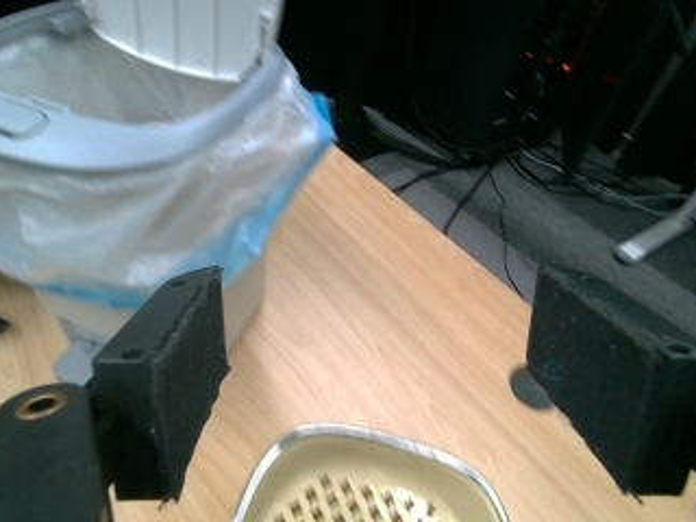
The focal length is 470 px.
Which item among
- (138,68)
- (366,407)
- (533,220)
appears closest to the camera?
(138,68)

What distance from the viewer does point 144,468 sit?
0.068 m

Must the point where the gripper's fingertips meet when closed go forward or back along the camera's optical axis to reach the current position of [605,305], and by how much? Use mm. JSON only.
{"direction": "back", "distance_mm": 32}

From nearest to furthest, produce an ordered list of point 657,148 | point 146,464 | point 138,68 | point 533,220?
point 146,464
point 138,68
point 533,220
point 657,148

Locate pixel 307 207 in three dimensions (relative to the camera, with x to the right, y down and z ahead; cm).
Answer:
(-5.1, -6.8, 59.9)

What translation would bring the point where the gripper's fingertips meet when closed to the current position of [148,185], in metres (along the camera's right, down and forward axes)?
(-0.109, -0.045, 0.129)

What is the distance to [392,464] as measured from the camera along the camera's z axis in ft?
0.909

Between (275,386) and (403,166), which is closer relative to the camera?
(275,386)

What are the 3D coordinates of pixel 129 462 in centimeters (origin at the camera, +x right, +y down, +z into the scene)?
(-3.2, 2.9, 6.8)

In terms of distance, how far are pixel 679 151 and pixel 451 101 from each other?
3.070 ft

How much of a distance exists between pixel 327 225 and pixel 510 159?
1623 millimetres

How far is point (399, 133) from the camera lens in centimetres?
194.8

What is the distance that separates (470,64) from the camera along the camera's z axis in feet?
5.454

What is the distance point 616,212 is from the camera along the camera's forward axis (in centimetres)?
185.6

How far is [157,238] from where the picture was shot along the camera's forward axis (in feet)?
0.856

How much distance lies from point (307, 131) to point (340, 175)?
351 millimetres

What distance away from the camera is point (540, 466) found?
408 mm

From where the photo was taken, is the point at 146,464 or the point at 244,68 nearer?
the point at 146,464

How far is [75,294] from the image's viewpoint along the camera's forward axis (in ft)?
0.931

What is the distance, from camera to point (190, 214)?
0.263m

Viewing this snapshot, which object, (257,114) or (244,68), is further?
(244,68)

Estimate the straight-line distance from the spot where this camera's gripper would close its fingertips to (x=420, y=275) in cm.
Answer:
44.0

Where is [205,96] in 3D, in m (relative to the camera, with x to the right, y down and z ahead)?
(-0.112, -0.129, 0.367)

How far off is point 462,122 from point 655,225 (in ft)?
2.664

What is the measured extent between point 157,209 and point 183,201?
0.015 metres

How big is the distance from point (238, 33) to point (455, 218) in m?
1.446

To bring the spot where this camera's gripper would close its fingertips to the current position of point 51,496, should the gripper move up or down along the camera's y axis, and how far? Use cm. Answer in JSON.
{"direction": "down", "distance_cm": 1.8}
